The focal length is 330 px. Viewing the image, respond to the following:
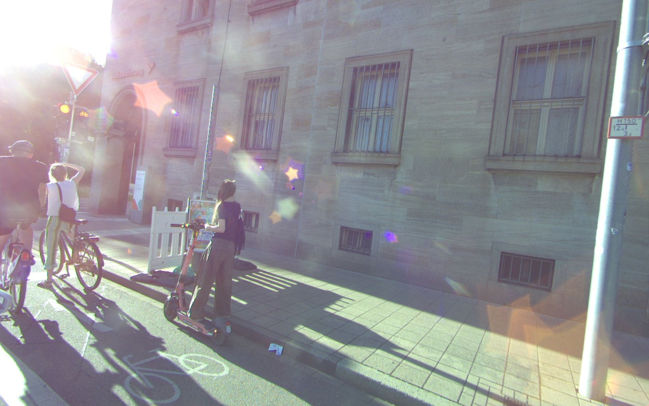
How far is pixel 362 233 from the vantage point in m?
7.79

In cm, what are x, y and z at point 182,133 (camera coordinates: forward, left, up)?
(1103, 476, 249)

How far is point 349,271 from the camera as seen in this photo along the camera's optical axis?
24.7 feet

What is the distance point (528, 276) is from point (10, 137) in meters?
45.1

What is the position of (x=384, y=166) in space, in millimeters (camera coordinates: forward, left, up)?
(7250, -1273, 954)

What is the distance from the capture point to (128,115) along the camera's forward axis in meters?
14.0

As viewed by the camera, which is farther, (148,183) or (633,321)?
(148,183)

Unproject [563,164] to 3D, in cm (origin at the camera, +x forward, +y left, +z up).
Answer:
(556, -396, 76)

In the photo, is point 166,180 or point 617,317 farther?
point 166,180

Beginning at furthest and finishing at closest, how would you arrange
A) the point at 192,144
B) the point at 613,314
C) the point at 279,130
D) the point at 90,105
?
the point at 90,105 → the point at 192,144 → the point at 279,130 → the point at 613,314

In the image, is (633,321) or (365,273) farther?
(365,273)

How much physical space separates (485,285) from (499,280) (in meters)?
0.27

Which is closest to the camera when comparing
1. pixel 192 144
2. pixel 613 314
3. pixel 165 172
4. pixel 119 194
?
pixel 613 314

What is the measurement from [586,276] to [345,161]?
4.88 meters

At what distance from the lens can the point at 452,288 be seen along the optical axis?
21.0 ft

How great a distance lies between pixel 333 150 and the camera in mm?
7961

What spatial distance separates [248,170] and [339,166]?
9.70 feet

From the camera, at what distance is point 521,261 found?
603 centimetres

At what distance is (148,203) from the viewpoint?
11.7m

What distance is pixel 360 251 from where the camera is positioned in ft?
24.9

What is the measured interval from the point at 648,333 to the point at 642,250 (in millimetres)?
1189

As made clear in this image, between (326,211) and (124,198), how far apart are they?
11.0m

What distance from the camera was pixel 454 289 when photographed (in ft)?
20.9
